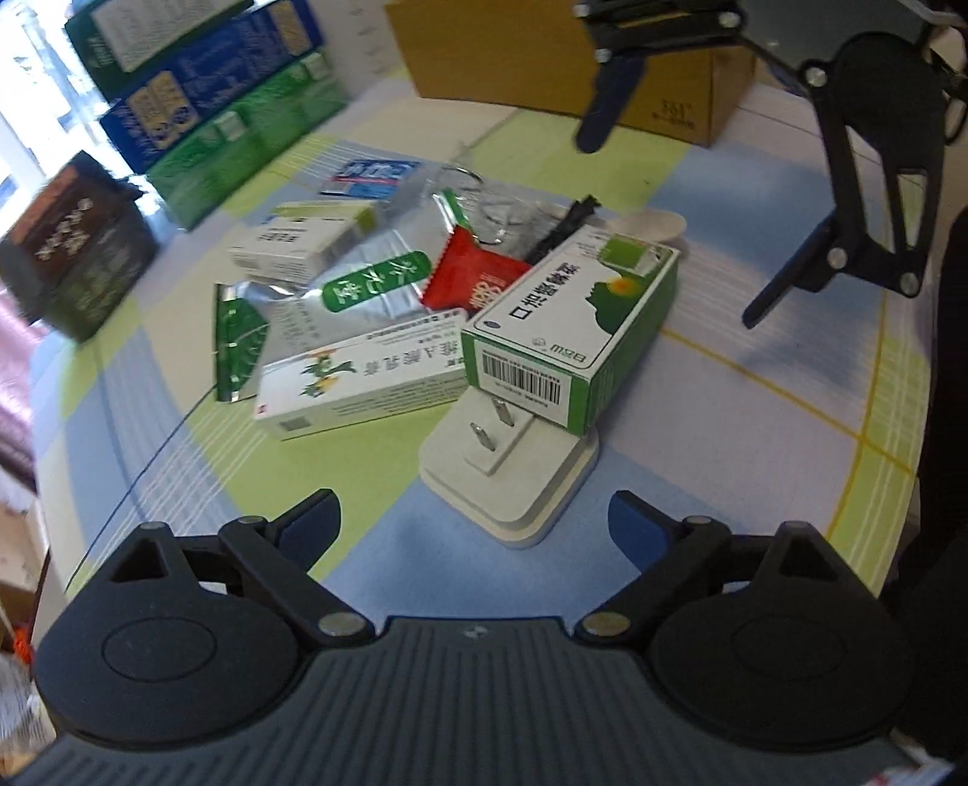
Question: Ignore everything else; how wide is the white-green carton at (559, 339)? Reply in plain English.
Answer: About 6.1 cm, judging by the image.

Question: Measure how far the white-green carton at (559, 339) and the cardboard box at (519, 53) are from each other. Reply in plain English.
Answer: Around 32.3 cm.

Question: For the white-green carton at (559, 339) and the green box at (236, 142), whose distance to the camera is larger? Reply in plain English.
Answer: The green box is the farther one.

